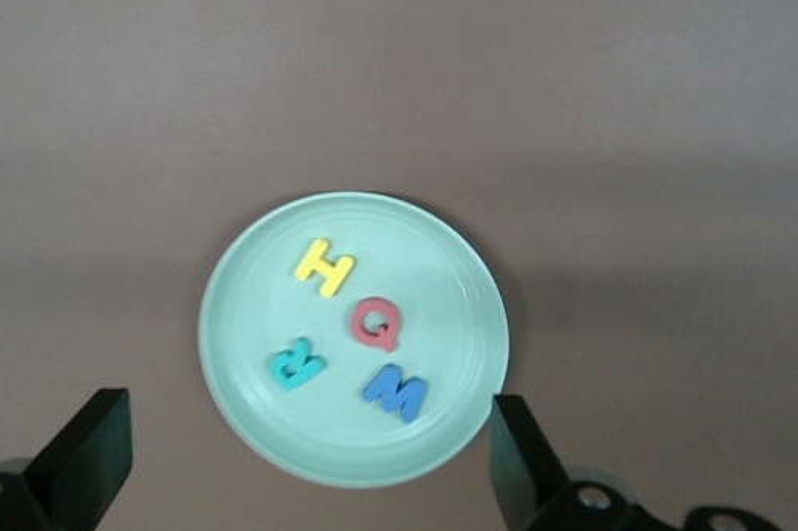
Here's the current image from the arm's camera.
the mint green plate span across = 7.8 inches
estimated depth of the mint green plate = 16.7 inches
